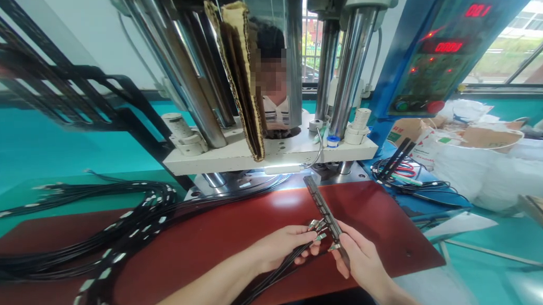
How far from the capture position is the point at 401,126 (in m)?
1.25

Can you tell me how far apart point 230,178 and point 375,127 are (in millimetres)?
482

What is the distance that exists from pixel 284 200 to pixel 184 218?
21.9 cm

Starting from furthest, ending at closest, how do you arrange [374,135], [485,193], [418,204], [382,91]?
[485,193], [374,135], [382,91], [418,204]

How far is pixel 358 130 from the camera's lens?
0.34 m

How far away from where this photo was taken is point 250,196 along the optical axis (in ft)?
1.38

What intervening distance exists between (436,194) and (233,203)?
518 millimetres

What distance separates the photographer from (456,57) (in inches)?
11.13

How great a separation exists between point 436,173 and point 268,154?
61.93 inches

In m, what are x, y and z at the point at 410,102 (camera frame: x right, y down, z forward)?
(0.350, -0.170, 0.359)

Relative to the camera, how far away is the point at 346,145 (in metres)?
0.36

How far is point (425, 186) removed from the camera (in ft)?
1.15

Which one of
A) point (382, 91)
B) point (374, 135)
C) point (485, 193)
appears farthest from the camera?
point (485, 193)

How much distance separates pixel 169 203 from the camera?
17.03 inches

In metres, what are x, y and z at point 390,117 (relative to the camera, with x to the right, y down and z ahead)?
(0.327, -0.131, 0.403)

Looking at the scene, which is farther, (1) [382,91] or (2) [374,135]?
(2) [374,135]

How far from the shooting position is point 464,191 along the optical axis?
98.3 centimetres

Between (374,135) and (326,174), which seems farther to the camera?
(374,135)

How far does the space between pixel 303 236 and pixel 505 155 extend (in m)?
1.76

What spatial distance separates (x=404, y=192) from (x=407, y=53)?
0.41m

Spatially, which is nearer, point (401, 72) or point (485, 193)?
point (401, 72)

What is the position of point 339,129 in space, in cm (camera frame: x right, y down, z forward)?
(16.1, -7.3, 36.8)

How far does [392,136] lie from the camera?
1.31 meters
